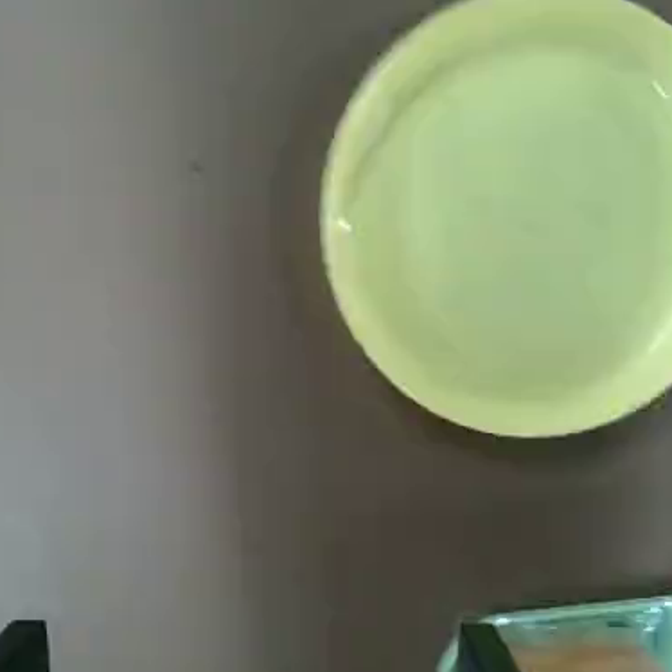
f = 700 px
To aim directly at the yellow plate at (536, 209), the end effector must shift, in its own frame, up.
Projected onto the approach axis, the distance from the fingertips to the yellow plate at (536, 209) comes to 17 centimetres.
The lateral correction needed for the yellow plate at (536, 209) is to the right.
